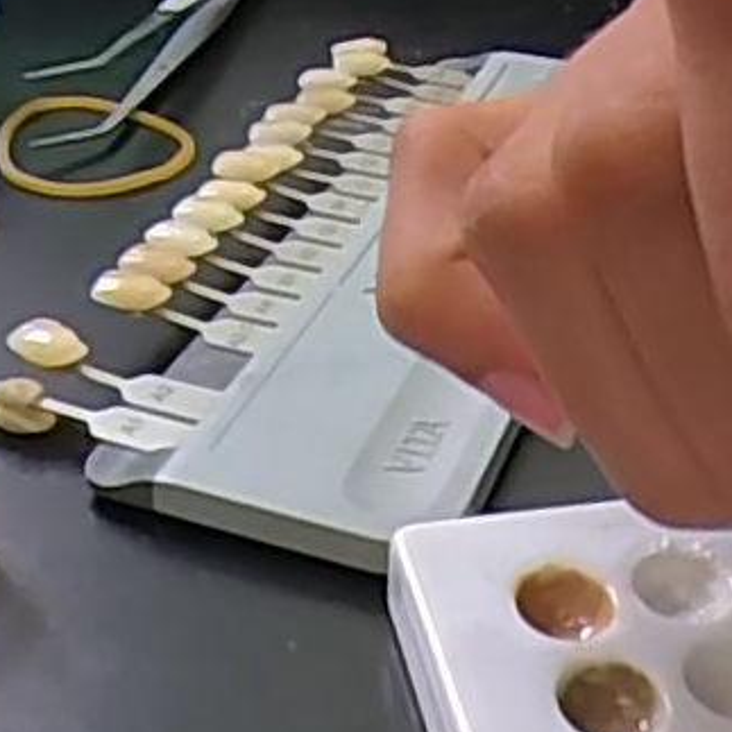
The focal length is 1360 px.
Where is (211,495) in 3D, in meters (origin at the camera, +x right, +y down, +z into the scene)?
(-0.019, 0.016, 0.168)

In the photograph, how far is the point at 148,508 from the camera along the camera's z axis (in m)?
0.17

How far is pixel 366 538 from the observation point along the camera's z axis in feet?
0.53

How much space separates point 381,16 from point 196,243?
17.9 cm

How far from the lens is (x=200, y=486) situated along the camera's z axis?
168 mm

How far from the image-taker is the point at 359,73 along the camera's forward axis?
27.1 centimetres

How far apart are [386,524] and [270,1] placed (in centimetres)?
22.4

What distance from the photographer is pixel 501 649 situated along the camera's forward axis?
0.14 meters

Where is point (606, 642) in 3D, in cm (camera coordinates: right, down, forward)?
(2.4, 2.8, 14.0)

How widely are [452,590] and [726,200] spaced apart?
71 millimetres

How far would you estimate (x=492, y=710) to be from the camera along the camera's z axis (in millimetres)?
134

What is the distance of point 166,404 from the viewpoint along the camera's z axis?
0.19 meters

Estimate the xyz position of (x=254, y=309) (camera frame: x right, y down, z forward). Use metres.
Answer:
(-0.017, -0.009, 0.206)

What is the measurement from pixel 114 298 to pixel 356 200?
0.172 ft

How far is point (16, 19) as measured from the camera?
36.4 cm

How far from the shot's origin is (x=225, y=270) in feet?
0.70

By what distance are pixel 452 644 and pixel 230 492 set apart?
0.128 ft

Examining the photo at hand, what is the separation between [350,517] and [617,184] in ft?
0.25
